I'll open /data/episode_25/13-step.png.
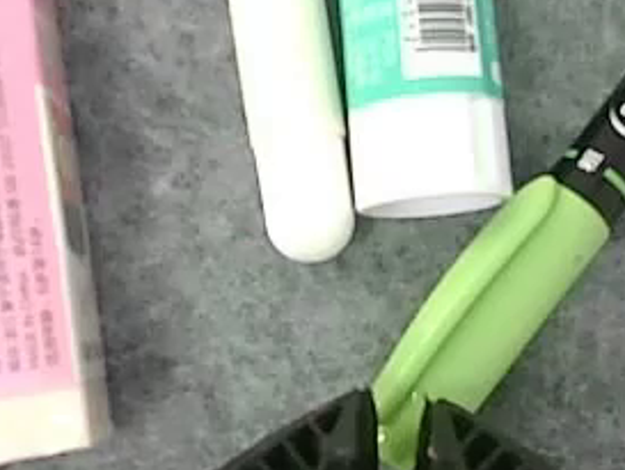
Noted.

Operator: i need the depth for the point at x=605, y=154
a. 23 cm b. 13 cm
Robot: b.
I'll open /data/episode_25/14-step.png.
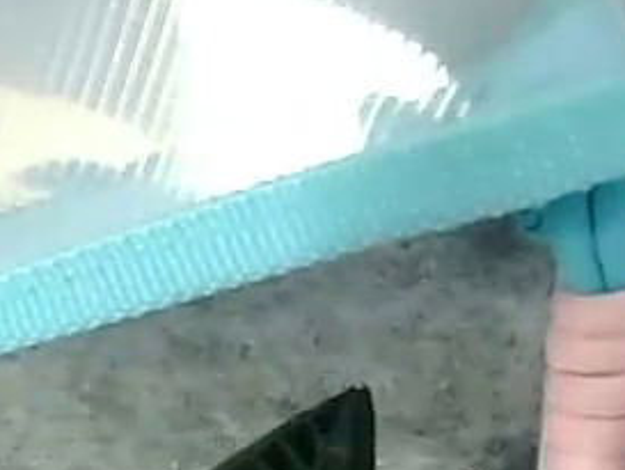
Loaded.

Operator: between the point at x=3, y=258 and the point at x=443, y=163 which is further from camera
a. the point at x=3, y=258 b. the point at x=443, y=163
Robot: a.
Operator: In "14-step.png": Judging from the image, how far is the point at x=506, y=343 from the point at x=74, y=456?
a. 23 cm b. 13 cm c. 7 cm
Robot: c.
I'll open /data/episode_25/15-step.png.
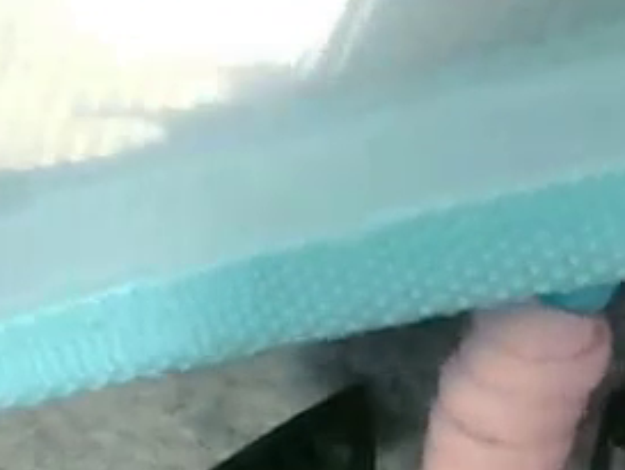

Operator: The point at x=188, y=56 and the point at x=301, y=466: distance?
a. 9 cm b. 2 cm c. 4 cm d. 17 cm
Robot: c.
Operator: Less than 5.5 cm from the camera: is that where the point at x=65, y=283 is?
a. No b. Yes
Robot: a.
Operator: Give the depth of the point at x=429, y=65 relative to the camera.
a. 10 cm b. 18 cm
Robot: a.
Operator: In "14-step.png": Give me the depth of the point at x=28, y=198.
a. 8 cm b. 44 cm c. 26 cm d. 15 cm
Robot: d.
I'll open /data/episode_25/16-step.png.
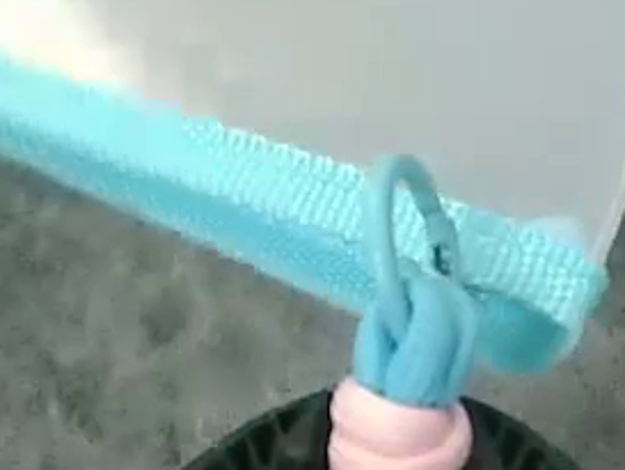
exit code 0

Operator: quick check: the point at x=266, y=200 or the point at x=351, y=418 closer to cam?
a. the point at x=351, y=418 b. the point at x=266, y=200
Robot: a.
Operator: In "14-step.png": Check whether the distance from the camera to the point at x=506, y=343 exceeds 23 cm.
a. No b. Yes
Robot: a.
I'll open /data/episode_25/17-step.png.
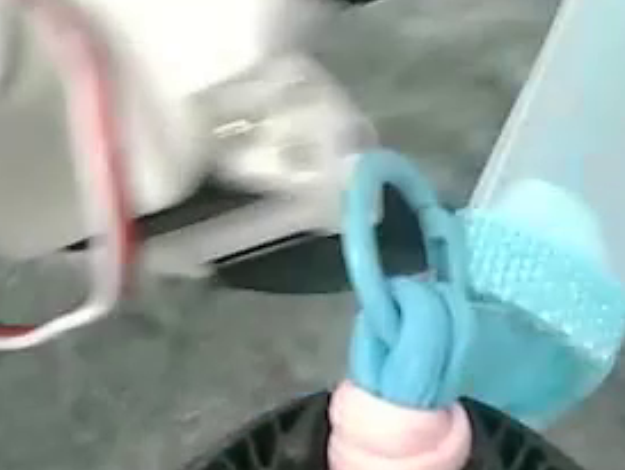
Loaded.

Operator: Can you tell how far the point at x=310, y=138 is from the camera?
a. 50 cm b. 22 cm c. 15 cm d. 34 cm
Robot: c.
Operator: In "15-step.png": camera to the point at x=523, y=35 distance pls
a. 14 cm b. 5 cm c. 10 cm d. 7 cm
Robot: c.
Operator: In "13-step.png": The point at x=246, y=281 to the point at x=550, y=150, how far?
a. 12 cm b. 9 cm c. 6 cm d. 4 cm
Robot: d.
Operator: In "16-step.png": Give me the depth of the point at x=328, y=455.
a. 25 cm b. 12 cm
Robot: b.
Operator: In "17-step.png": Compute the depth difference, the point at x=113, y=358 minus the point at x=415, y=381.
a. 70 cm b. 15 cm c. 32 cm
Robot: b.
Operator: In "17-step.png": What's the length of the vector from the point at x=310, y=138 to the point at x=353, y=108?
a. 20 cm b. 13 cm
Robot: b.
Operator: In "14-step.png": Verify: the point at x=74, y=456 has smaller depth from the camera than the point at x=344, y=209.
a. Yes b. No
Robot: b.
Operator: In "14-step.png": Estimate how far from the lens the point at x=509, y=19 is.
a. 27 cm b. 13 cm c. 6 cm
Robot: b.
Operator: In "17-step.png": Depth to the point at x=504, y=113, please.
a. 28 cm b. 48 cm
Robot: a.
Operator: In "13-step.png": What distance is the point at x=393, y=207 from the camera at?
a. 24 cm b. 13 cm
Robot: b.
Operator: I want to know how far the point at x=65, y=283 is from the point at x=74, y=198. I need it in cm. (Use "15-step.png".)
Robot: 1 cm
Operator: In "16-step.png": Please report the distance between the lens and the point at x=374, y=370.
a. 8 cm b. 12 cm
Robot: b.
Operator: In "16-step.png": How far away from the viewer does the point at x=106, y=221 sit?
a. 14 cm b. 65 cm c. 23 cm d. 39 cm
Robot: c.
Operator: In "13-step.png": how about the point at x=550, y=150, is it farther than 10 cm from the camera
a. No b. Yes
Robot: b.
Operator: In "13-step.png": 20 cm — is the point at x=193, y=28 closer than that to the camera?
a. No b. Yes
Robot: b.
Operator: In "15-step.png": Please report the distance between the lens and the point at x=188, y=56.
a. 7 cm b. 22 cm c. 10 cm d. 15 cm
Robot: c.
